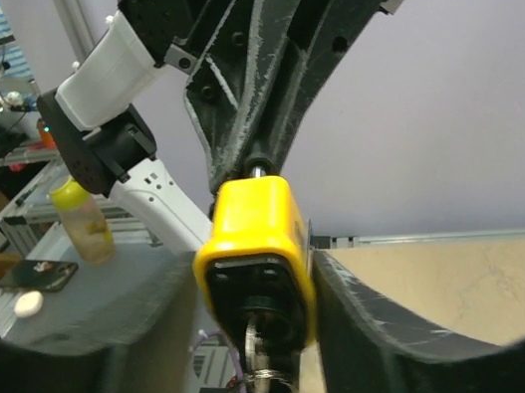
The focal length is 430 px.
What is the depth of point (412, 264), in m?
0.696
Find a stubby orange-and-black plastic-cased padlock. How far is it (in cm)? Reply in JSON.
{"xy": [249, 266], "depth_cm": 10.8}
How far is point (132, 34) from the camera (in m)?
0.341
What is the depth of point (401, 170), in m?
0.739
